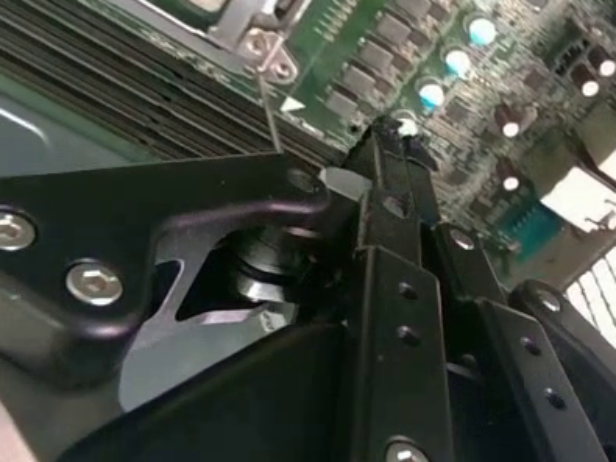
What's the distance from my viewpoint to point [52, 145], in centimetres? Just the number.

22.3

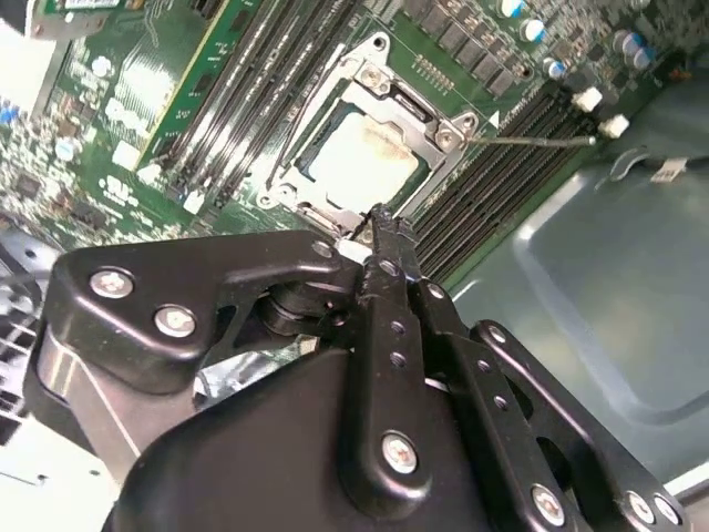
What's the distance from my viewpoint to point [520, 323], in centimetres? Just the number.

20.7

